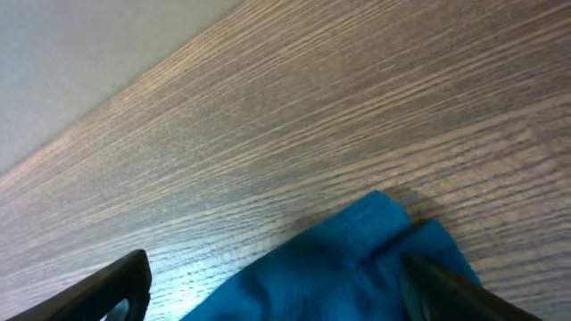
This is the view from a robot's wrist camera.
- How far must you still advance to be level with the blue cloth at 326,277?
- 0.8cm
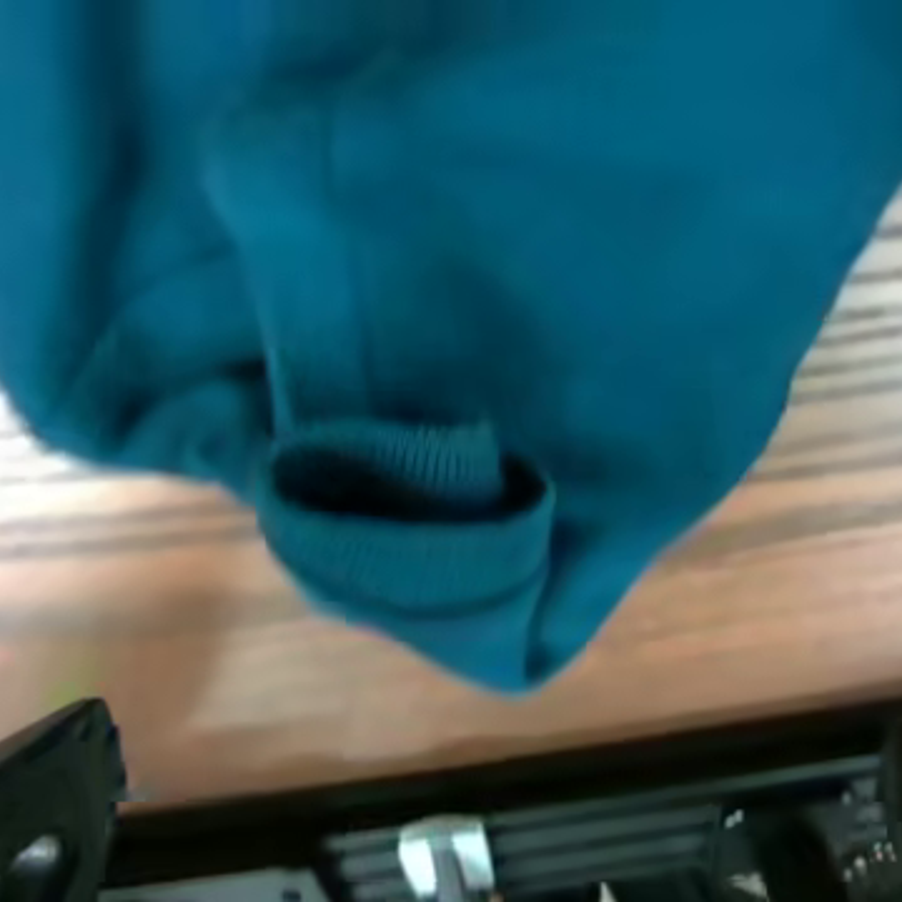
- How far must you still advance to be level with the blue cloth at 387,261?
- 6.7cm
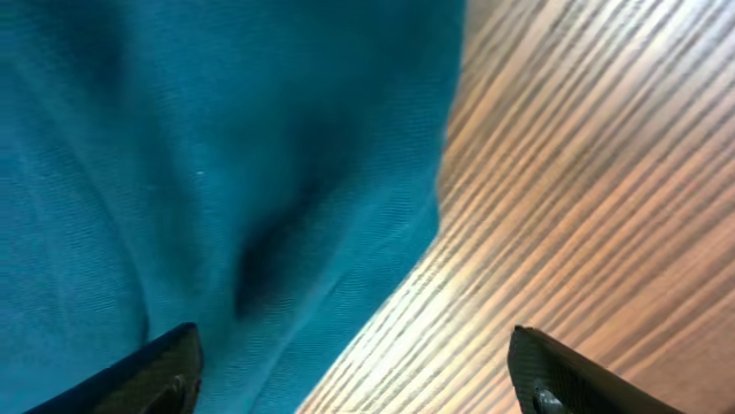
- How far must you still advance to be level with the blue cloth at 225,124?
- 3.4cm
